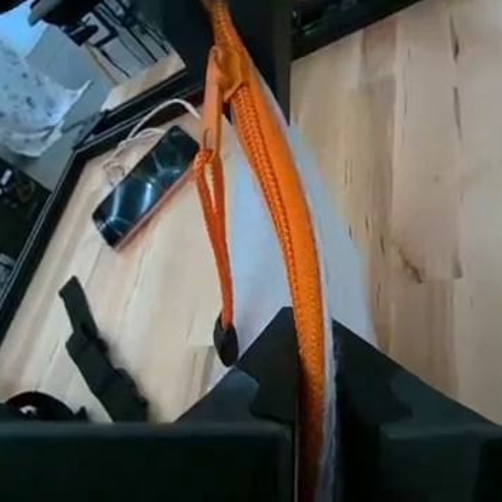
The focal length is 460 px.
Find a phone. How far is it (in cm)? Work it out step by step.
Location: (147, 190)
Edge pixels: (101, 233), (190, 137)
Apparent span = sqrt((190 - 101)^2 + (233 - 137)^2) = 131 px
True span ≈ 14.6 cm
Distance from the camera = focal length * true span / apparent span = 460 * 14.6 / 131 = 51.3 cm
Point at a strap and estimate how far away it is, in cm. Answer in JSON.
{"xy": [96, 351], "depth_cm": 41.1}
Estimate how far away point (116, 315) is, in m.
0.45
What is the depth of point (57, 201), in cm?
66.3
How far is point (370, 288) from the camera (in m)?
0.30
